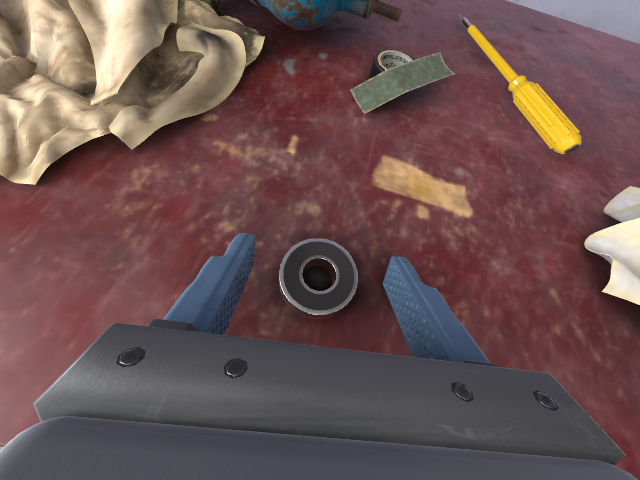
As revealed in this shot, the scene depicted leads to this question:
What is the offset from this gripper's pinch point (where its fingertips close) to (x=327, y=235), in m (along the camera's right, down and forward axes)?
(0.004, -0.015, 0.029)

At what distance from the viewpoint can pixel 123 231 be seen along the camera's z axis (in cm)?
16.2

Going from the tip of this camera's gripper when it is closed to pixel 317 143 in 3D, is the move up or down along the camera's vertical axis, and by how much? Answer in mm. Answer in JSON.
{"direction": "up", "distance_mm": 91}

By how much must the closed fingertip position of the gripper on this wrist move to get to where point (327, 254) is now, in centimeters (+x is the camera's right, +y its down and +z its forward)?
(0.3, -0.3, 0.8)

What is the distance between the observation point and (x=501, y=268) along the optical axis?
0.622 feet

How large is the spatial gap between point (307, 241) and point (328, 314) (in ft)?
0.148

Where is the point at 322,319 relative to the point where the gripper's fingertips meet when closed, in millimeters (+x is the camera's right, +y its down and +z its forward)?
(0, 36, 5)

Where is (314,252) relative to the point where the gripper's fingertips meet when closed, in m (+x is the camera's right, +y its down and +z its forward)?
(-0.005, -0.004, 0.008)

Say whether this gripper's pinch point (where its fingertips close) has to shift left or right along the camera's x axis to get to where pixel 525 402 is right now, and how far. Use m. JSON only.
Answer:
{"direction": "right", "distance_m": 0.045}

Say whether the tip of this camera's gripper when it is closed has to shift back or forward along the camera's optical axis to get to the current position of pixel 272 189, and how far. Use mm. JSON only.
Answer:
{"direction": "forward", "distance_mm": 38}

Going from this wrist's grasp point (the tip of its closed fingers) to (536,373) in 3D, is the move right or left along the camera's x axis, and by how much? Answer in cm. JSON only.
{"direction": "right", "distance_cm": 5.5}

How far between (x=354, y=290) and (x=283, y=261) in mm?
45

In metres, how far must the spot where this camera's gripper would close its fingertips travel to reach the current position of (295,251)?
0.018

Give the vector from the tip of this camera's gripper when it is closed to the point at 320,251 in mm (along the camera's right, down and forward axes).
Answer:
(-1, -5, 8)

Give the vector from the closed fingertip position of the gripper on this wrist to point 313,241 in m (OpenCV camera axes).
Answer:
(-0.005, -0.011, 0.010)

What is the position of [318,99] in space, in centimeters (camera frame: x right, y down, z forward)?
(-0.1, -12.7, 23.8)

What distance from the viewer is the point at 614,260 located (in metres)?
0.188

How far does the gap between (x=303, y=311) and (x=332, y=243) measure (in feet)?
0.148

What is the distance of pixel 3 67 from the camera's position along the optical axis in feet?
0.579

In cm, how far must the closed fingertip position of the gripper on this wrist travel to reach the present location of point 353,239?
3.9
